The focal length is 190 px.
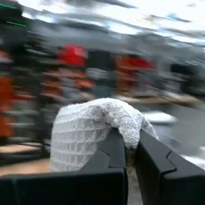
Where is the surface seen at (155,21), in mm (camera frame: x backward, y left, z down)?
(-4142, -1224, -1844)

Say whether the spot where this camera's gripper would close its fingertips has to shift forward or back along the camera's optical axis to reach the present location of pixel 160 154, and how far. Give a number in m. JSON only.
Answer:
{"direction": "back", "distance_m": 0.038}

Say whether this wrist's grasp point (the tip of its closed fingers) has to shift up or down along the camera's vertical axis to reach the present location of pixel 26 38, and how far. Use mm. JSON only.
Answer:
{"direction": "up", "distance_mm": 151}

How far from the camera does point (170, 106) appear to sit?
3.210 metres

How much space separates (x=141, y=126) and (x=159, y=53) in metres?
4.521

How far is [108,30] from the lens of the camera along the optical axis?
3.999 meters

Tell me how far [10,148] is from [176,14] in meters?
4.510

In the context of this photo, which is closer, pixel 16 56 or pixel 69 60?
pixel 16 56

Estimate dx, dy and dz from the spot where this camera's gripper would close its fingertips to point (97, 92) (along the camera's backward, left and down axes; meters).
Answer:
(-2.435, 0.078, -0.163)

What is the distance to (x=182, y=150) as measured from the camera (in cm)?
275.9

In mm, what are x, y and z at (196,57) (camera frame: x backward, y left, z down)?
(-4359, -2295, -1093)

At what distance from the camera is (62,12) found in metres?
3.757

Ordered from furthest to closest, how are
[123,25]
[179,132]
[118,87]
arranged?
[123,25]
[179,132]
[118,87]

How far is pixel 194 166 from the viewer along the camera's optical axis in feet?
0.201

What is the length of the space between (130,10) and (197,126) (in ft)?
9.583

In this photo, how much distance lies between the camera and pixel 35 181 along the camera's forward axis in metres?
0.035

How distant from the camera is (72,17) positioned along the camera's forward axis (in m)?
3.812

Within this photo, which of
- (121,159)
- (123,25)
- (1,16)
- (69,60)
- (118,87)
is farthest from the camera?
(123,25)

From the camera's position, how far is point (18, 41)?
394 mm

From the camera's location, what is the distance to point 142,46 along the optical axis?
164.55 inches

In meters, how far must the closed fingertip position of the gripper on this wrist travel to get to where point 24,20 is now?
0.427

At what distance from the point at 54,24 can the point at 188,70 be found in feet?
10.326

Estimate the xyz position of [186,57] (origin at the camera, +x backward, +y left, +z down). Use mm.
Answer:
(-4360, -2050, -1102)

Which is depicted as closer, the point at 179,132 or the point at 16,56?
the point at 16,56

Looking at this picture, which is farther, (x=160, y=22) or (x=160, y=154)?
(x=160, y=22)

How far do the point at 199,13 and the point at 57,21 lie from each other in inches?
125.10
